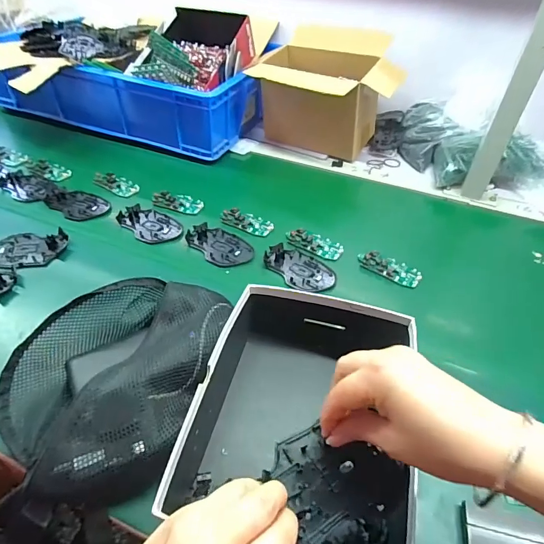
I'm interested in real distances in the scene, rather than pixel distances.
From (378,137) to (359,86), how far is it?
19.1 cm

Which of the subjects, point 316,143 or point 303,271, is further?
point 316,143

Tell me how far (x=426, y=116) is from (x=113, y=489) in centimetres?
89.5

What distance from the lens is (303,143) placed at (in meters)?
0.89

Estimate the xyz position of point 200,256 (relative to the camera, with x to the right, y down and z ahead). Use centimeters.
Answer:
(-11.3, -2.4, 61.7)

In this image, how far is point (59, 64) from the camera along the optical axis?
77.4 cm

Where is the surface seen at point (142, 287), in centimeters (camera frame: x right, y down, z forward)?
(-15.5, 1.8, 47.0)

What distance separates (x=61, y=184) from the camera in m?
0.74

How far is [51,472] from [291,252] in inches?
16.41

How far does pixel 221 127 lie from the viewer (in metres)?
0.81

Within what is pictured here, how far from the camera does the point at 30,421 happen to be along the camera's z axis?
0.41 metres

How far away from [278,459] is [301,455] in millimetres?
18

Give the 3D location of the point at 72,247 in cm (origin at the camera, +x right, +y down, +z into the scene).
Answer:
(-31.1, -3.8, 61.0)

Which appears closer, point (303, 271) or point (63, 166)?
point (303, 271)

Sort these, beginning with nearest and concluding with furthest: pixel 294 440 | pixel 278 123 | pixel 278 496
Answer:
pixel 278 496
pixel 294 440
pixel 278 123

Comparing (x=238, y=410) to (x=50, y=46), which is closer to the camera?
(x=238, y=410)

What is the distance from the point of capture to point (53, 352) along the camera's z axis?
1.439ft

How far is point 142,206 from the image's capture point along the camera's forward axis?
702 millimetres

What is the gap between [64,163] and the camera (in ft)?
2.62

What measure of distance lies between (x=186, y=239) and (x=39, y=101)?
1.792 ft

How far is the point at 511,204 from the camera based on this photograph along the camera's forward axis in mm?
764

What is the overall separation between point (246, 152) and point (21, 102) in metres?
0.57

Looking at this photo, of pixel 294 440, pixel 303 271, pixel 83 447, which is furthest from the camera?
pixel 303 271
